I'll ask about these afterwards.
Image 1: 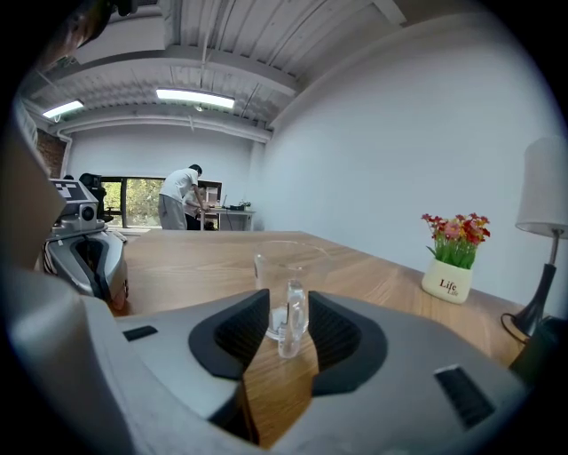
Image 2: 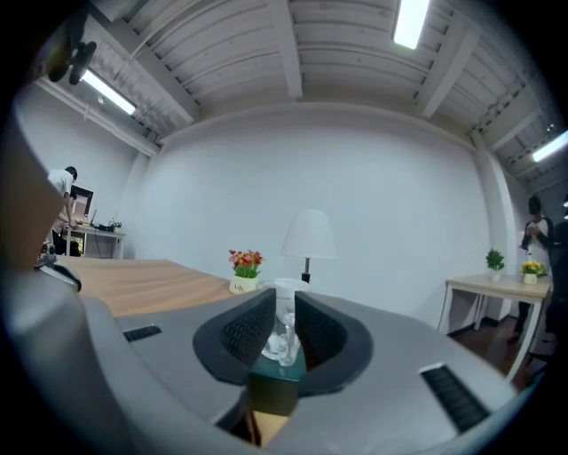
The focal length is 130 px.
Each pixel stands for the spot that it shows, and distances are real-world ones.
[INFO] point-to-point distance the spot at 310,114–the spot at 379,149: 0.86 meters
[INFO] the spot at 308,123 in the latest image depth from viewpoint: 1.25 meters
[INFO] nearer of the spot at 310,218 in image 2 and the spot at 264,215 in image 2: the spot at 310,218 in image 2
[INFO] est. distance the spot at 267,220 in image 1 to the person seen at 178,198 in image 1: 1.61 meters
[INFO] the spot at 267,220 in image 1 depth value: 2.67 meters
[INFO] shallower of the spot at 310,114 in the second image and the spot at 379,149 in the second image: the spot at 379,149 in the second image
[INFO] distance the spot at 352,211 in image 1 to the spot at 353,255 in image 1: 0.72 meters
